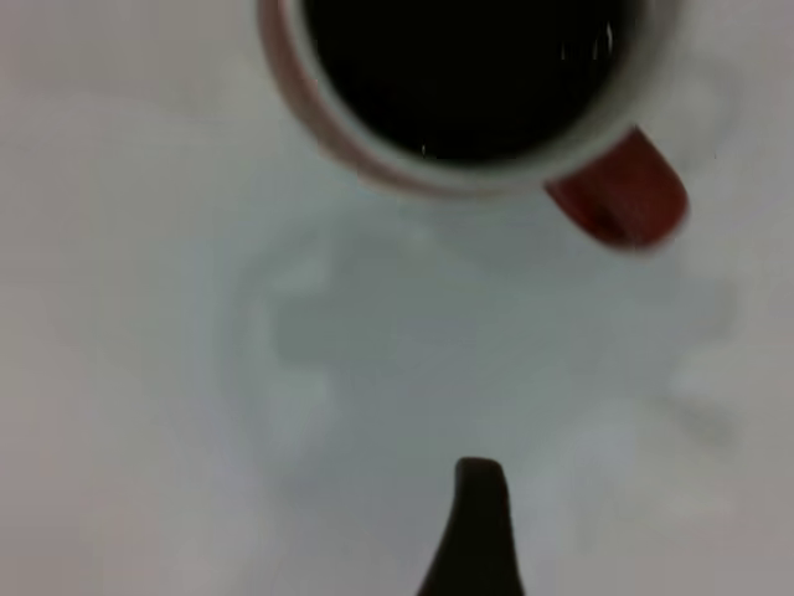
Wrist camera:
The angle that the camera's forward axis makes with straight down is 15°.
